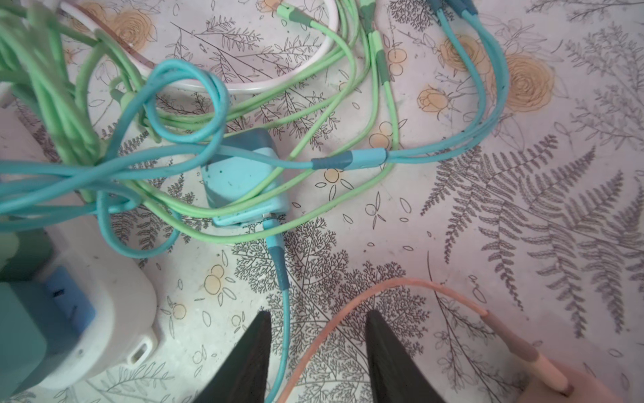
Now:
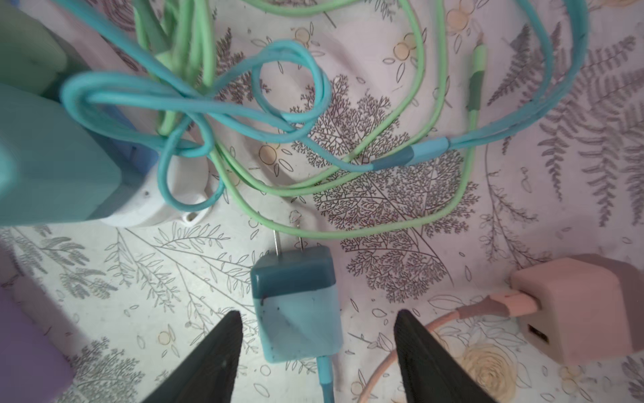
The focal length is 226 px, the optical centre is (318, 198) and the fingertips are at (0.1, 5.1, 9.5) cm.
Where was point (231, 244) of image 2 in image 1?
[175, 384]
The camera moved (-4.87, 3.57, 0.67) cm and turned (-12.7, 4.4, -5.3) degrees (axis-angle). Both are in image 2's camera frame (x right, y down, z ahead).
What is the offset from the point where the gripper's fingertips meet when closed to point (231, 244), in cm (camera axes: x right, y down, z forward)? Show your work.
Match in image 1: (175, 384)
Lens distortion: small
Without the rotation = (175, 384) rotated by (12.7, -4.4, 5.3) degrees = (158, 306)
Disparity in x = 158 − 231 = -73 px
Pixels from centre = 158 − 318 = -160 px
Depth = (focal length × move right − pixels from centre × move ahead) ÷ disparity = (226 × (-4.87) − (-160) × 0.67) ÷ (-73) = (-1100.62 − (-107.2)) ÷ (-73) = -993.42 ÷ (-73) = 13.6 cm
Right of the camera ≈ -5.2 cm
Down from the camera ≈ 2.6 cm
From the fingertips = (right, down, depth) − fingertips = (-5.2, 2.6, 13.6) − (0.1, 5.1, 9.5) = (-5.3, -2.5, 4.1) cm
Would closing now pinch that exact spot? no
